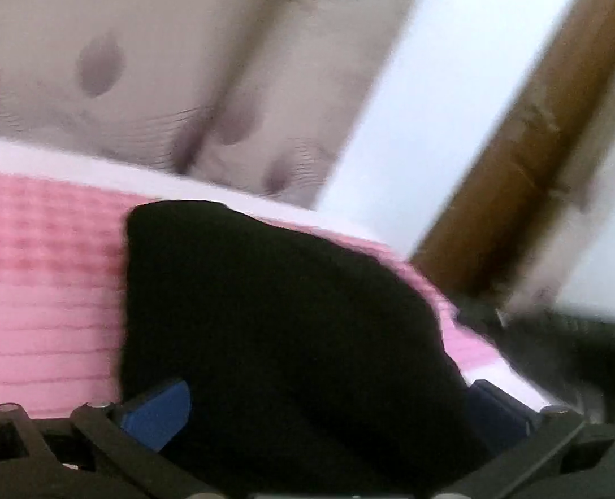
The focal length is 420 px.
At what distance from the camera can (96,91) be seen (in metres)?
0.402

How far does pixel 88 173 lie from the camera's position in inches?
16.03

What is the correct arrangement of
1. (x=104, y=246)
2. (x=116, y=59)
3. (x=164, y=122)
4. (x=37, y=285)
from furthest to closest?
(x=164, y=122)
(x=116, y=59)
(x=104, y=246)
(x=37, y=285)

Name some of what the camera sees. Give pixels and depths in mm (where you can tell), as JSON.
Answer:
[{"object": "patterned curtain", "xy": [138, 47], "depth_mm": 400}, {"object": "black garment", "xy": [280, 323]}]

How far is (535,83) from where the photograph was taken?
0.865 m

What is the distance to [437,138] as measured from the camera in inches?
31.40

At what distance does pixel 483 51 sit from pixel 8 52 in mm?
772

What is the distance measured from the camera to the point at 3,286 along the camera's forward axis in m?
0.222

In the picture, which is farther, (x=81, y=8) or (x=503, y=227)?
(x=503, y=227)

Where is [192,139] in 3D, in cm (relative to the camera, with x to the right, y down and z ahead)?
(-14.4, -13.9, 51.1)

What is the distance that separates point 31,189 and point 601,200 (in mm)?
1507

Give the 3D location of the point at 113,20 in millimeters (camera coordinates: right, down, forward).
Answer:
(-203, -242, 365)

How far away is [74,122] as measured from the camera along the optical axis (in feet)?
1.329

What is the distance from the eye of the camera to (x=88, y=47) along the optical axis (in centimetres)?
36.6

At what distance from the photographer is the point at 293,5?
0.448 m

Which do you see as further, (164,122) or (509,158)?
(509,158)

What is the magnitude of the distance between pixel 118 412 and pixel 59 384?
0.439ft

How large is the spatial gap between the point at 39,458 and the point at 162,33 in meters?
0.455
